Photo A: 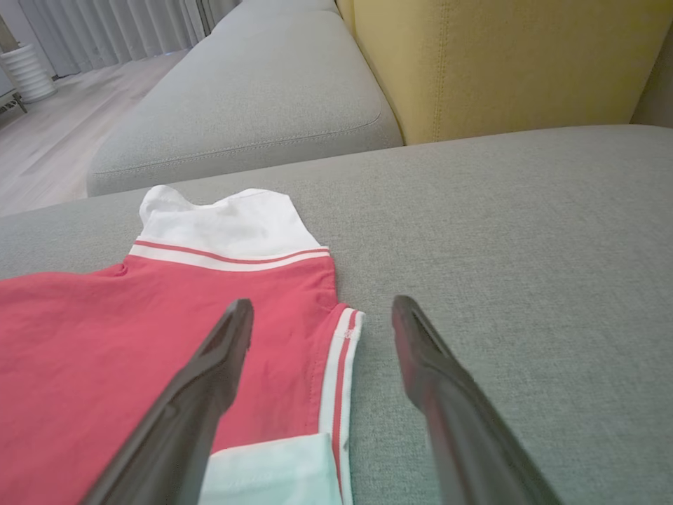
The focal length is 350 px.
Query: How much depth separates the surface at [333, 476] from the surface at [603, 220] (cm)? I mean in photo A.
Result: 11.4 centimetres farther.
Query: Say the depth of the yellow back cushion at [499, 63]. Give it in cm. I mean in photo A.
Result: The camera is 45.0 centimetres from the yellow back cushion at [499, 63].
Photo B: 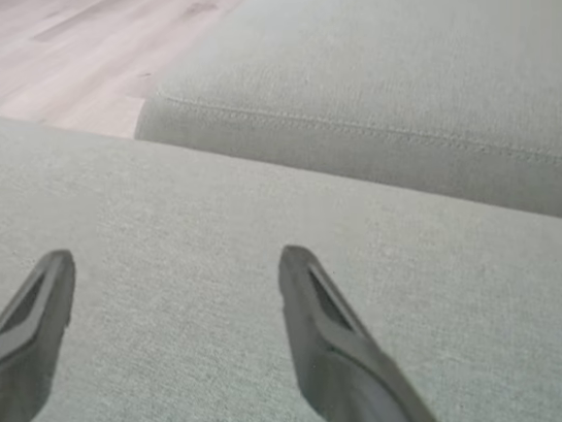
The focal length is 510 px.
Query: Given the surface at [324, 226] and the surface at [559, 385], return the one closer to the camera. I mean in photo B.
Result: The surface at [559, 385] is nearer the lens.
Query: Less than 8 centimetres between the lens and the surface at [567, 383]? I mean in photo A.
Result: No
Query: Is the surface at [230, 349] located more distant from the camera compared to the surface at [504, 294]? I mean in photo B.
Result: No
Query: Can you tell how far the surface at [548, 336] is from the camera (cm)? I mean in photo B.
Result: That's 24.3 centimetres.
